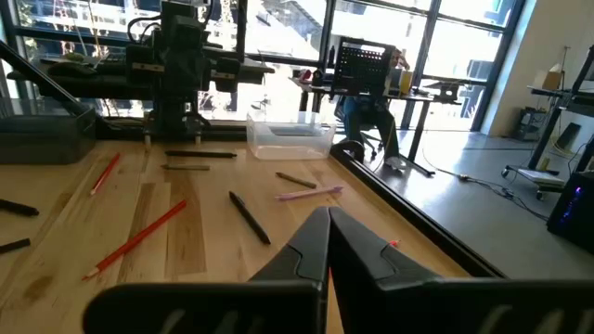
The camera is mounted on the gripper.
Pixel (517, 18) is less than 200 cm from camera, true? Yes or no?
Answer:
No
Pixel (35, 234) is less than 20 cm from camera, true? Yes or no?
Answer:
No
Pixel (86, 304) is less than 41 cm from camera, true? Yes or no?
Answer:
Yes
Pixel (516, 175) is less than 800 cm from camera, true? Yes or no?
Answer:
Yes
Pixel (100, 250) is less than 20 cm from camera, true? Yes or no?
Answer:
No
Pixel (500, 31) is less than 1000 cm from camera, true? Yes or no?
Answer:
Yes
